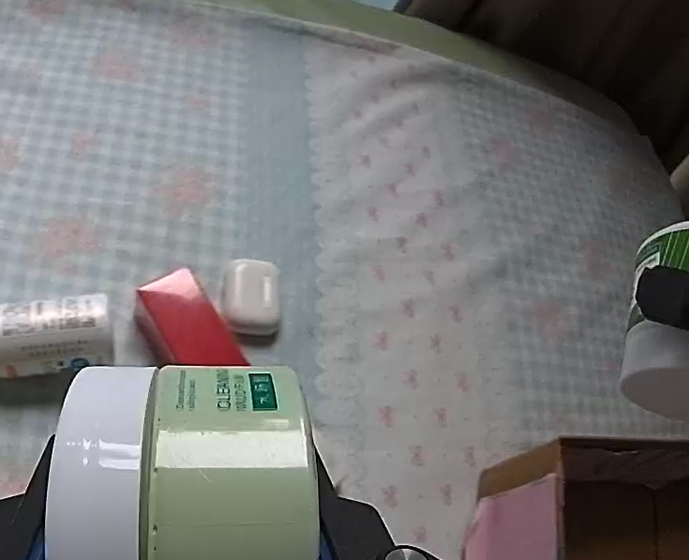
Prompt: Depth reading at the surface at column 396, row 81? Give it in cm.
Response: 62.7

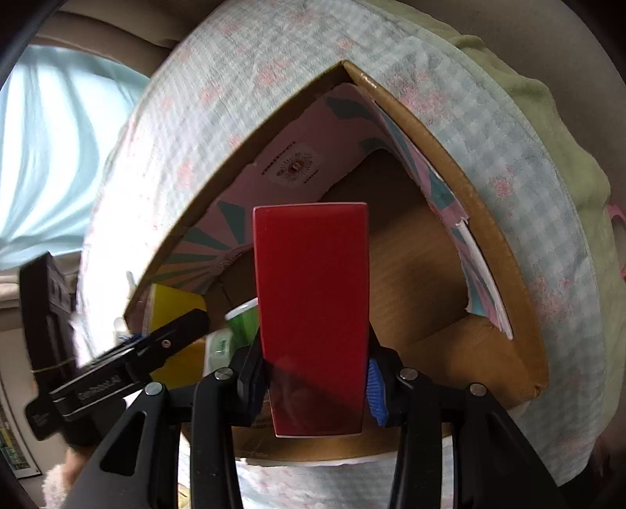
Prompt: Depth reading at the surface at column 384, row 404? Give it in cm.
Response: 6.6

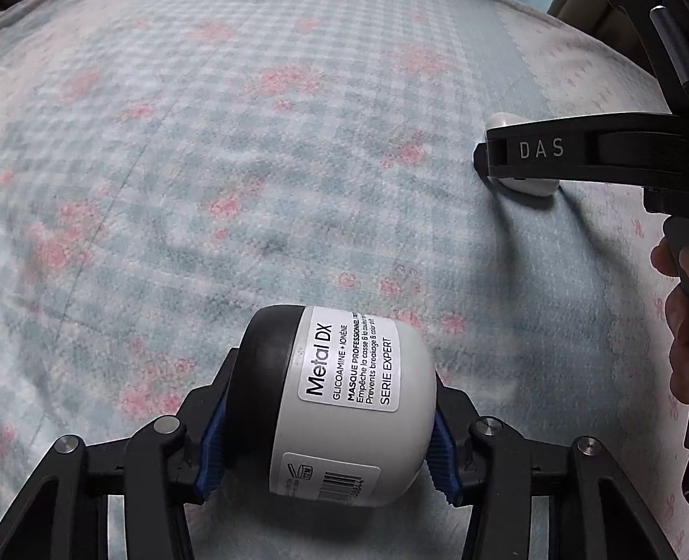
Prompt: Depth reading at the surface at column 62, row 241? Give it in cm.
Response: 13.1

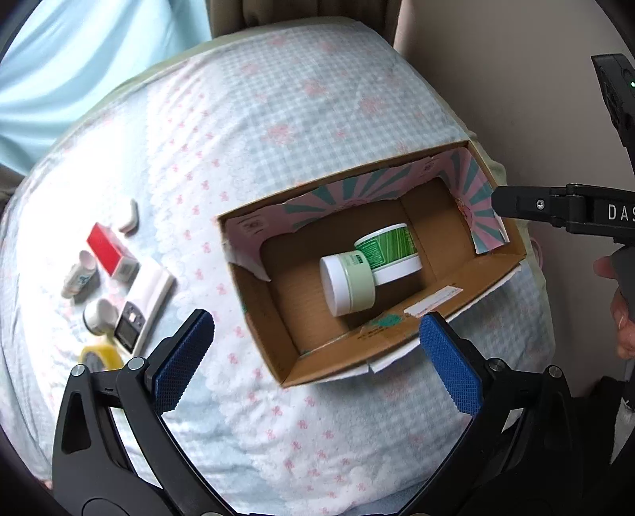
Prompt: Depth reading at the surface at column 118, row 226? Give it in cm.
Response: 30.1

